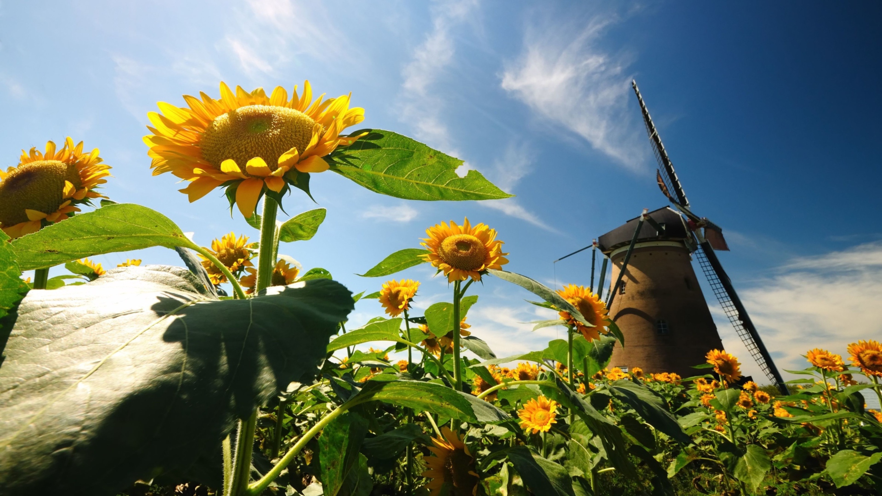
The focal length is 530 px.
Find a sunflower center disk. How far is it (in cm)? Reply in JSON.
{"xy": [256, 135], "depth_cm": 59.5}
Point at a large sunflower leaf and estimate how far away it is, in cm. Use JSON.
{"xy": [99, 235], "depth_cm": 51.3}
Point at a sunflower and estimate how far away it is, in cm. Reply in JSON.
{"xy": [248, 141], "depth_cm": 58.6}
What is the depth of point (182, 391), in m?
0.345
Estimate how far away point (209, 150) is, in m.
0.601
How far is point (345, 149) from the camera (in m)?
0.589
